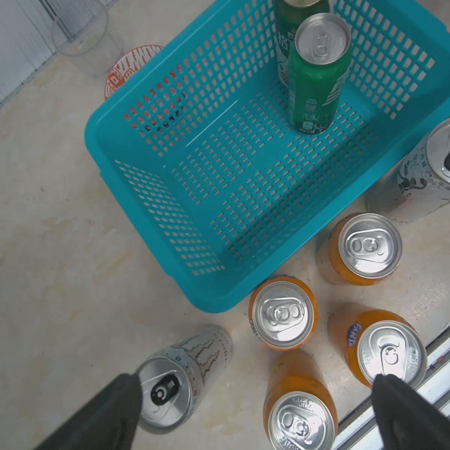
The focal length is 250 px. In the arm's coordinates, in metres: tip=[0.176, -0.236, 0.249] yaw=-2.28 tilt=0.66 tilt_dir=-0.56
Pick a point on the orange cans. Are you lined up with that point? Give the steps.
Orange cans: pixel (284, 314)
Spot straight below the gripper: (264, 325)
Gap right in the image ≈ 0.017 m
Gap up in the image ≈ 0.009 m
Image right, in the arm's axes = (cos(yaw), sin(yaw)) = (cos(-2.28), sin(-2.28)) = (-0.651, -0.759)
Image up, in the arm's axes = (-sin(yaw), cos(yaw)) = (0.759, -0.651)
Move = gap right · image right + gap up · image up = 0.017 · (-0.651, -0.759) + 0.009 · (0.759, -0.651) = (-0.004, -0.019) m
Target = tip + move = (0.176, -0.236) + (-0.004, -0.019) = (0.172, -0.255) m
Length of the move = √((-0.004)² + (-0.019)²) = 0.019 m
Lined up (within 0.02 m)? 0.019 < 0.02, so yes
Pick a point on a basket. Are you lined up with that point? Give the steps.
Basket: pixel (149, 199)
Spot straight below the gripper: (264, 325)
Gap right in the image ≈ -0.136 m
Gap up in the image ≈ 0.125 m
Image right, in the arm's axes = (cos(yaw), sin(yaw)) = (cos(-2.28), sin(-2.28)) = (-0.651, -0.759)
Image up, in the arm's axes = (-sin(yaw), cos(yaw)) = (0.759, -0.651)
Move = gap right · image right + gap up · image up = -0.136 · (-0.651, -0.759) + 0.125 · (0.759, -0.651) = (0.183, 0.022) m
Target = tip + move = (0.176, -0.236) + (0.183, 0.022) = (0.359, -0.214) m
Length of the move = √(0.183² + 0.022²) = 0.184 m
Lined up (within 0.02 m)? 0.184 ≥ 0.02, so no
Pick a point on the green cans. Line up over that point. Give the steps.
Green cans: pixel (315, 77)
Spot straight below the gripper: (264, 325)
Gap right in the image ≈ 0.055 m
Gap up in the image ≈ 0.223 m
Image right, in the arm's axes = (cos(yaw), sin(yaw)) = (cos(-2.28), sin(-2.28)) = (-0.651, -0.759)
Image up, in the arm's axes = (-sin(yaw), cos(yaw)) = (0.759, -0.651)
Move = gap right · image right + gap up · image up = 0.055 · (-0.651, -0.759) + 0.223 · (0.759, -0.651) = (0.133, -0.187) m
Target = tip + move = (0.176, -0.236) + (0.133, -0.187) = (0.309, -0.423) m
Length of the move = √(0.133² + (-0.187)²) = 0.229 m
Already lined up (within 0.02 m)? 0.229 ≥ 0.02, so no
